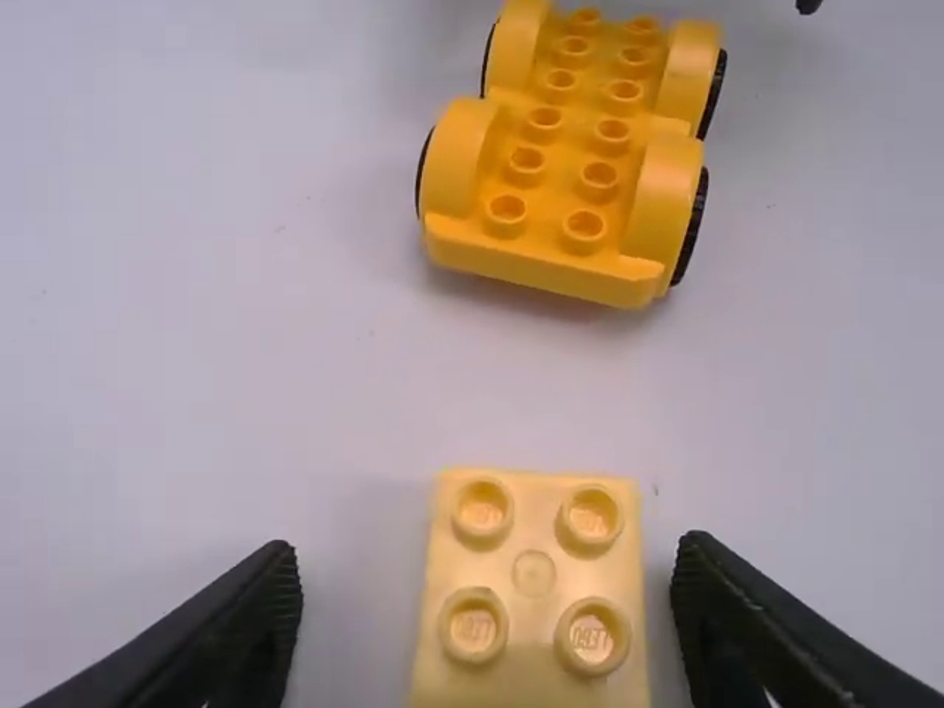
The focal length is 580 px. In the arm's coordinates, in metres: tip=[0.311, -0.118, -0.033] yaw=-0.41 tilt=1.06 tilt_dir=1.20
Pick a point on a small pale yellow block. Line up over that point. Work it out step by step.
Small pale yellow block: at (531, 577)
Spot straight below the gripper: (487, 568)
Error right in the picture ≈ 0.006 m
Error up in the picture ≈ -0.005 m
Picture right, in the arm's axes = (cos(yaw), sin(yaw)) = (cos(-0.41), sin(-0.41)) = (0.917, -0.399)
Picture up, in the arm's axes = (-sin(yaw), cos(yaw)) = (0.399, 0.917)
Move = error right × picture right + error up × picture up = 0.006 × (0.917, -0.399) + (-0.005) × (0.399, 0.917) = (0.004, -0.007) m
Goal = tip + move = (0.311, -0.118) + (0.004, -0.007) = (0.315, -0.125) m
Length of the move = √(0.004² + (-0.007)²) = 0.008 m
Lined up already (within 0.02 m)? 0.008 < 0.02, so yes
